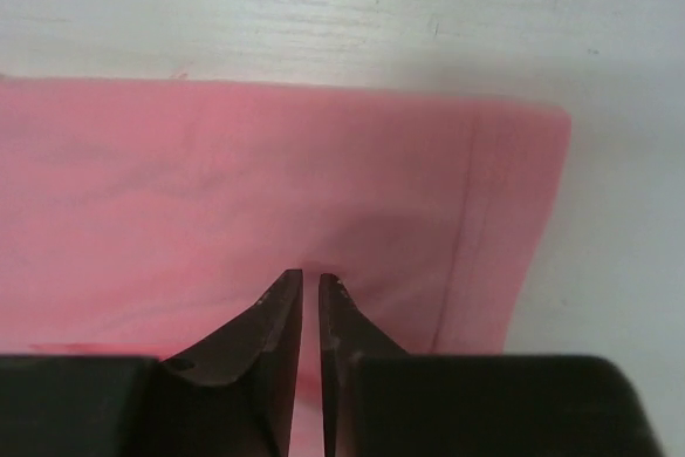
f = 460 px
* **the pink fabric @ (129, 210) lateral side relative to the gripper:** Left.
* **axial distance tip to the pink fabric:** 0.030 metres.
